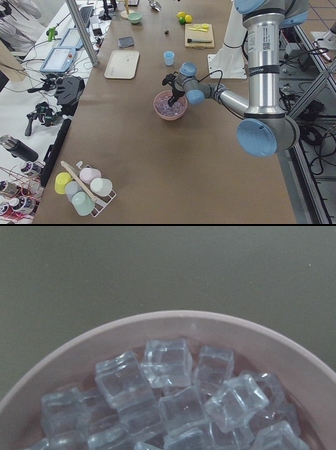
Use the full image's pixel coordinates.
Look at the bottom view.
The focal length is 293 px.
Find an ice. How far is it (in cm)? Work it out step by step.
Pixel: (189, 415)
Endpoints: (161, 418), (200, 403)
Size in the image = √((200 - 161)² + (418 - 403)²) = 42 px
Physical size ≈ 2.3 cm
Depth = focal length × physical size / size in the image = 293 × 2.3 / 42 = 16.0 cm
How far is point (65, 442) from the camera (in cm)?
15.6
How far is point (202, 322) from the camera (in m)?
0.144
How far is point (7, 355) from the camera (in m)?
0.248
